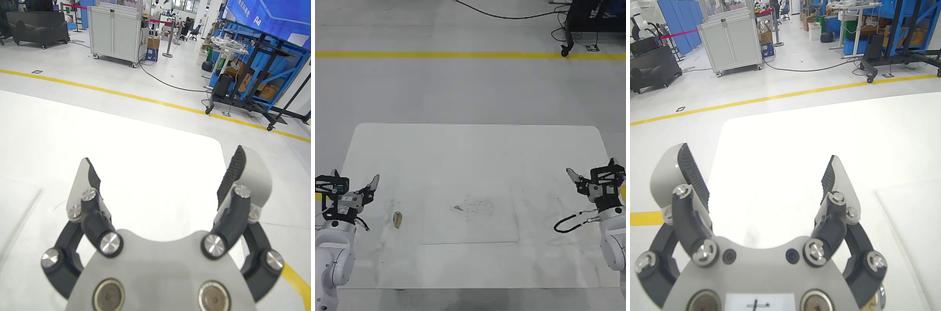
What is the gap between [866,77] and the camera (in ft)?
6.946

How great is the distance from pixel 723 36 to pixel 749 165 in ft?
10.055

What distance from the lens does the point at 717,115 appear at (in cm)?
178.4

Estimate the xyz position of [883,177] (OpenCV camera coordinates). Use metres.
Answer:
(0.177, 0.040, 0.290)

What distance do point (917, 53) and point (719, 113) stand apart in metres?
2.844

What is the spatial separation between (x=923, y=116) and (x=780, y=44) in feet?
14.542

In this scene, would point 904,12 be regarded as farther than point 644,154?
Yes

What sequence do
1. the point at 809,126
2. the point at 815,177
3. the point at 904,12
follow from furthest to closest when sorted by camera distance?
1. the point at 904,12
2. the point at 809,126
3. the point at 815,177

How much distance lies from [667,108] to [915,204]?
283.9 cm

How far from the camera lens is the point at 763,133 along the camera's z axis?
0.395m

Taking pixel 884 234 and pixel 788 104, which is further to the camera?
pixel 788 104

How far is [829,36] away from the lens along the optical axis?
10.799ft

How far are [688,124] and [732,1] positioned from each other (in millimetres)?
2188

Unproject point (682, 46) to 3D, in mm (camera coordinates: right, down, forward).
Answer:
(-3364, -3641, 4322)

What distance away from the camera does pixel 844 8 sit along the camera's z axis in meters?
2.040

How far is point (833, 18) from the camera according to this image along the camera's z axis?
3107 millimetres

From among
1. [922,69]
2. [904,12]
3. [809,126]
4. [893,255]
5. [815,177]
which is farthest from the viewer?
[922,69]

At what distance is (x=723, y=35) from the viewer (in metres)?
2.348

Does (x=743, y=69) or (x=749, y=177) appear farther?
(x=743, y=69)

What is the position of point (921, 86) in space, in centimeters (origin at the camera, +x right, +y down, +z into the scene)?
(166.4, -83.6, 188.6)

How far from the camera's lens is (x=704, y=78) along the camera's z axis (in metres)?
2.790

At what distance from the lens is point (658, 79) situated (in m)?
2.532

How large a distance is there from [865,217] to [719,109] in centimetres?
203.4
